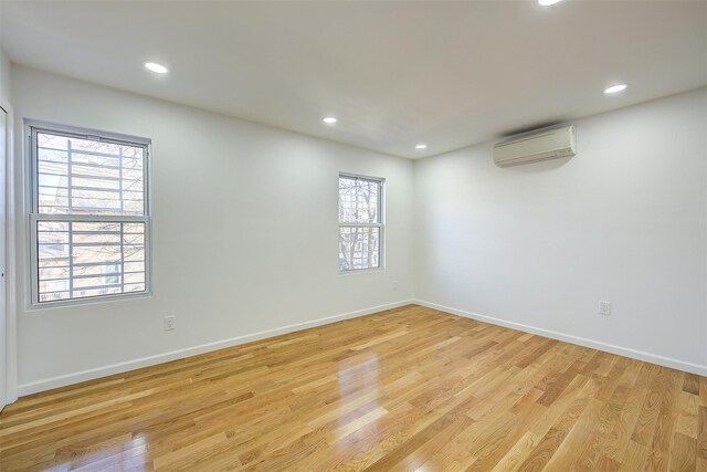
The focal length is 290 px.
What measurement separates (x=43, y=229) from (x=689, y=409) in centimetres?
484

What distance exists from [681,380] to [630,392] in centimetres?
60

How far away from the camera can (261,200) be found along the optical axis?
3303 mm

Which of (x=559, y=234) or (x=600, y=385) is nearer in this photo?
(x=600, y=385)

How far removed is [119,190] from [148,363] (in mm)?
1550

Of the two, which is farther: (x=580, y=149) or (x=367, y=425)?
(x=580, y=149)

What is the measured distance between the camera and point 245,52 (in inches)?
77.5

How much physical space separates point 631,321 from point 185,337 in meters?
4.31

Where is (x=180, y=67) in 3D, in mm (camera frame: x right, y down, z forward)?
(-1270, -1234, 2158)

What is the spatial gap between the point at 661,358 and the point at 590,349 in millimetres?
505

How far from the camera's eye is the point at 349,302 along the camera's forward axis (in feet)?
13.5

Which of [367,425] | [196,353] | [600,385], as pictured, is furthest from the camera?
[196,353]

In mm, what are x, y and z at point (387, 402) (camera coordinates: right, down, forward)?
(240, 1189, 2094)

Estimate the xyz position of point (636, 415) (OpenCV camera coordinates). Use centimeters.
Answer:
(188, 119, 195)

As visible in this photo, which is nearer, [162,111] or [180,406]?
[180,406]

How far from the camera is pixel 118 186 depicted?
8.39 ft

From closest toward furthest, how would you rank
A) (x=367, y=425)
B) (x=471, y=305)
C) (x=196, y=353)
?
1. (x=367, y=425)
2. (x=196, y=353)
3. (x=471, y=305)

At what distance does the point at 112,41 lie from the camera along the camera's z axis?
6.10ft

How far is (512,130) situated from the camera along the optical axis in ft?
11.5

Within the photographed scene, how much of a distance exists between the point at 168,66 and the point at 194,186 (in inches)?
42.0

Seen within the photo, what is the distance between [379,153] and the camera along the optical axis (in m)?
4.45

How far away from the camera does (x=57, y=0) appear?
5.07 feet

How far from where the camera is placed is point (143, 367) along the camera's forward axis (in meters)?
2.61
